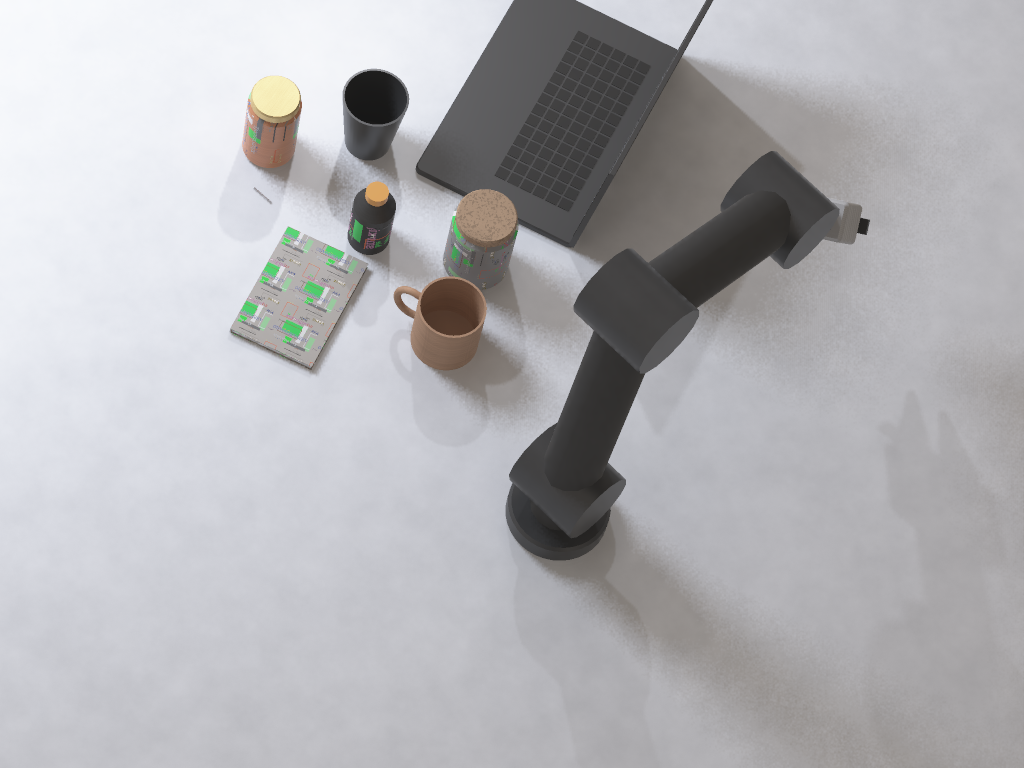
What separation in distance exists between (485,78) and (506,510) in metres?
0.65

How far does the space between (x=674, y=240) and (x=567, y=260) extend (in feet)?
0.49

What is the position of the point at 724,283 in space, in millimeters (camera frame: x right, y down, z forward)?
(257, -122, 5029)

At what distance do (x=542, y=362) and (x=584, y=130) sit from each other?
0.36m

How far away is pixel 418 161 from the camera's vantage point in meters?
5.57

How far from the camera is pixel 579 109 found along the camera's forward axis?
18.505ft

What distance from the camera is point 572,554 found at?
5330 mm

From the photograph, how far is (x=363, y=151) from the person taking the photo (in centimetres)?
555.0

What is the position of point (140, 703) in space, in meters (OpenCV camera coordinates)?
(-0.464, 0.399, 5.184)

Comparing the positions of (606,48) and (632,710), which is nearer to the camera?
(632,710)

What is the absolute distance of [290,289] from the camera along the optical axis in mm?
5461

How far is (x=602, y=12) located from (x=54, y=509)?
107.1 centimetres

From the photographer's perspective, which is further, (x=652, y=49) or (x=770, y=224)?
(x=652, y=49)

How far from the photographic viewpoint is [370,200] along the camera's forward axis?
5.41m

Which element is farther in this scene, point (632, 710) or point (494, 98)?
point (494, 98)

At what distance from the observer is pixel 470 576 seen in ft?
17.45

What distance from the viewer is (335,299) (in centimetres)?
546.3
